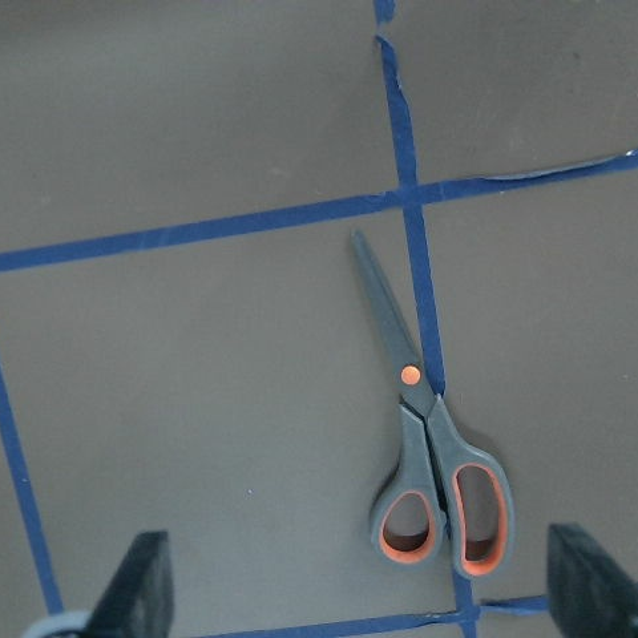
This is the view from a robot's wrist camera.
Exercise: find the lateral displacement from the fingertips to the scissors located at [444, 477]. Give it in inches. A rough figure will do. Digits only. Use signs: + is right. 2
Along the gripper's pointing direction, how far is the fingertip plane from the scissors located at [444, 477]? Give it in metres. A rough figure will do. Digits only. 0.16
